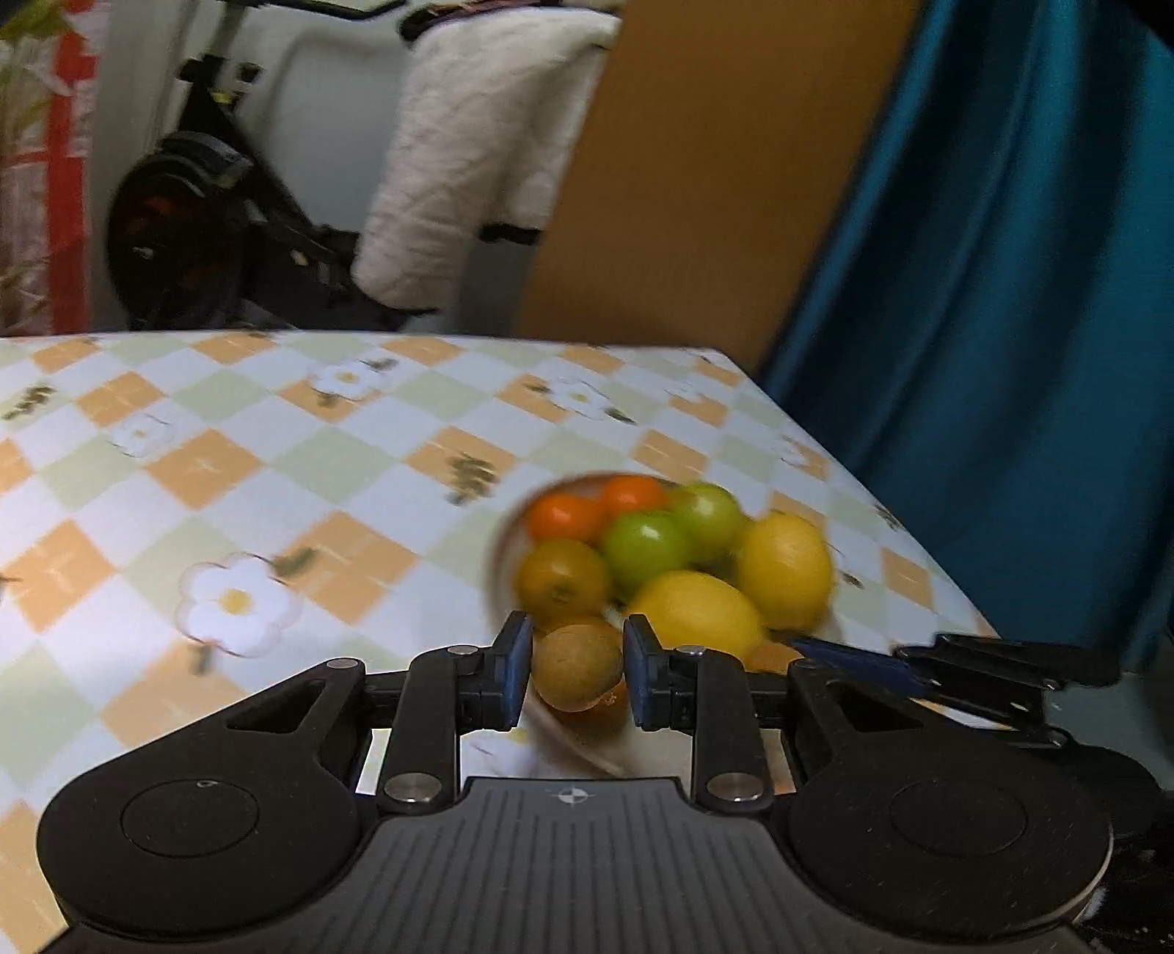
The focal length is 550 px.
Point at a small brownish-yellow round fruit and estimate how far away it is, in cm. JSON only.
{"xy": [564, 581], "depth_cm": 22.7}
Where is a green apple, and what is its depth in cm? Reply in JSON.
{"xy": [706, 511], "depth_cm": 29.0}
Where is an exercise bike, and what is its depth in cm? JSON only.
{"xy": [210, 236], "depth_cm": 84.2}
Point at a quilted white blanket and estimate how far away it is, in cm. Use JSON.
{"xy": [499, 91], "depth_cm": 56.9}
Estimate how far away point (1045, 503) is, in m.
0.381
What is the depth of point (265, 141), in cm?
96.4
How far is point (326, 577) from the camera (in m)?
0.238
